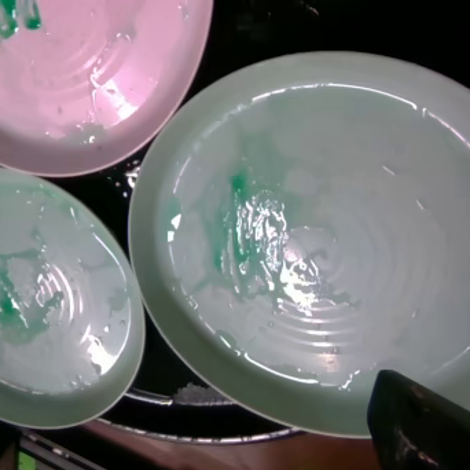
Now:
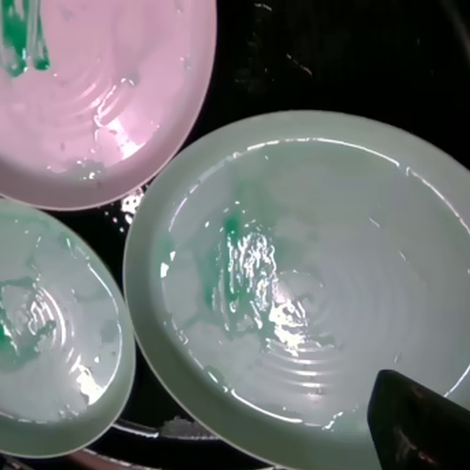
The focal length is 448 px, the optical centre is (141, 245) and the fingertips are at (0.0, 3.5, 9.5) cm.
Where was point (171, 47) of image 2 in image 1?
out of view
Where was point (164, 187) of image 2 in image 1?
[166, 147]
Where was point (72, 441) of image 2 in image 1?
[85, 412]
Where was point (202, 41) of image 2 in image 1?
out of view
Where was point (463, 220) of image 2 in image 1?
out of view
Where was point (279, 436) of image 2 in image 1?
[295, 398]
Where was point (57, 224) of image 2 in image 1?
[59, 192]
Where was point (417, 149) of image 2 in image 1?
[434, 86]
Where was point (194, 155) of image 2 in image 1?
[196, 111]
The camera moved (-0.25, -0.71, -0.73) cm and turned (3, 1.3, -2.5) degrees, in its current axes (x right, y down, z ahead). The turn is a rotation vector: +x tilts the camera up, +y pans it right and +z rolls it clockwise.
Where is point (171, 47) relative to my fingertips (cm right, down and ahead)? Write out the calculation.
Match in image 1: out of view, so can't triangulate
Estimated depth ~ 21.2 cm
Right of the camera = (x - centre x) * depth / focal length = (171 - 141) * 21.2 / 448 = 1.4 cm
Down from the camera = (y - centre y) * depth / focal length = (47 - 245) * 21.2 / 448 = -9.4 cm
From the fingertips = (right, down, depth) - fingertips = (1.4, -9.4, 21.2) - (0.0, 3.5, 9.5) = (1.4, -12.9, 11.7) cm
Would the fingertips close on that exact spot? no
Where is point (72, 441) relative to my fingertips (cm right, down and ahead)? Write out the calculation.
Match in image 1: (85, 412)
Lens distortion: small
With the camera's turn undone = (85, 412) rotated by (-3, -1.3, 2.5) degrees = (65, 437)
Shift in x = 65 - 72 = -7 px, too small to triangulate
Estimated depth ~ 30.9 cm
Right of the camera = (x - centre x) * depth / focal length = (72 - 141) * 30.9 / 448 = -4.8 cm
Down from the camera = (y - centre y) * depth / focal length = (441 - 245) * 30.9 / 448 = 13.5 cm
From the fingertips = (right, down, depth) - fingertips = (-4.8, 13.5, 30.9) - (0.0, 3.5, 9.5) = (-4.8, 10.0, 21.4) cm
Would the fingertips close on that exact spot? no
